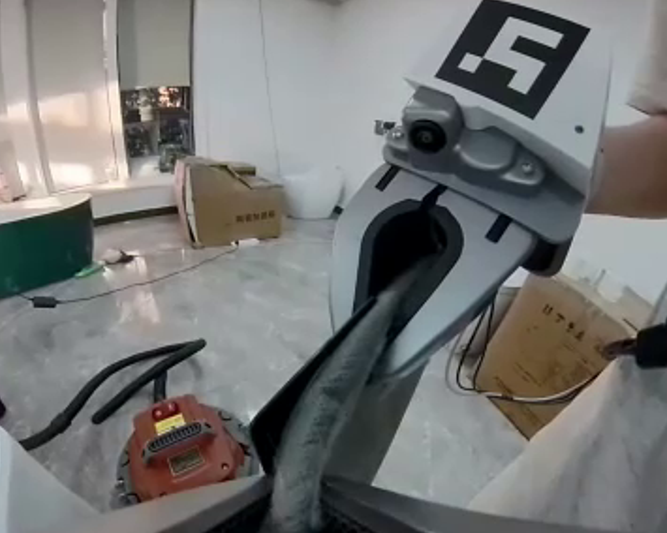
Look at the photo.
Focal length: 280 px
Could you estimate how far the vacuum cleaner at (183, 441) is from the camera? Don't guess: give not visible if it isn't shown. Roughly 0.38m.
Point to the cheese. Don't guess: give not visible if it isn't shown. not visible
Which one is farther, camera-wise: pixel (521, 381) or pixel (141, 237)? Pixel (141, 237) sits farther back.
